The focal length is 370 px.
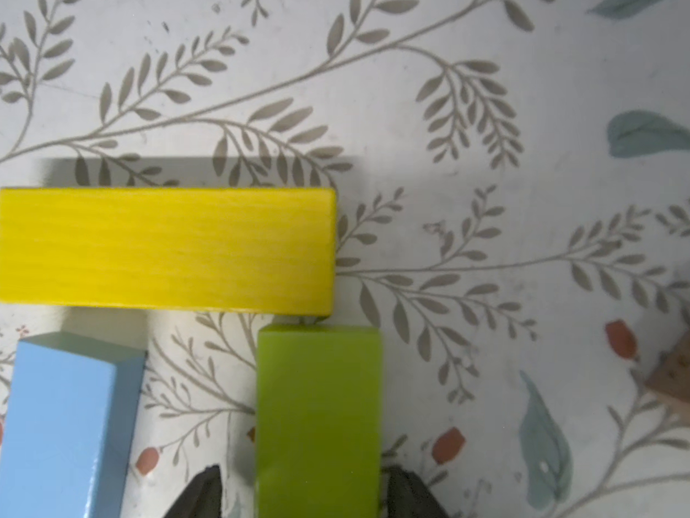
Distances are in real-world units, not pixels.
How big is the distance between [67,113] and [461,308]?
0.125 meters

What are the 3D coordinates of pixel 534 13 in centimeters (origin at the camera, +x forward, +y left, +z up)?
(10.5, -4.8, 5.9)

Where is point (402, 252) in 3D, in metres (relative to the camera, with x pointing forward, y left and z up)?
(0.102, -0.015, 0.002)

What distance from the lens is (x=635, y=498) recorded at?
0.099 metres

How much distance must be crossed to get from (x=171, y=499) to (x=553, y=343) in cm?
11.3

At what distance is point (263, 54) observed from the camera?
105mm

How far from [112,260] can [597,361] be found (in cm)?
12.6

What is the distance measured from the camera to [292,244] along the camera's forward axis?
3.47 inches

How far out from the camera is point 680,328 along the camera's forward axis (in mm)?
101

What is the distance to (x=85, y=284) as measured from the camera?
8.9 cm

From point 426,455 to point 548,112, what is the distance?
0.294 ft

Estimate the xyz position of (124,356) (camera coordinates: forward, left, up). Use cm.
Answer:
(9.4, 6.0, -2.5)

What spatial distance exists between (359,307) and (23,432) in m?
0.093

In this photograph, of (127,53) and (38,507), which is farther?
(127,53)

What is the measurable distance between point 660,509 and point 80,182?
6.99 inches

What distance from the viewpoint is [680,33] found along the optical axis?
0.104 m

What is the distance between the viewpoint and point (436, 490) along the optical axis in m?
0.099

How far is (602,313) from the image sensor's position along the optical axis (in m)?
0.101

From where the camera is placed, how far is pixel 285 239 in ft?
0.290
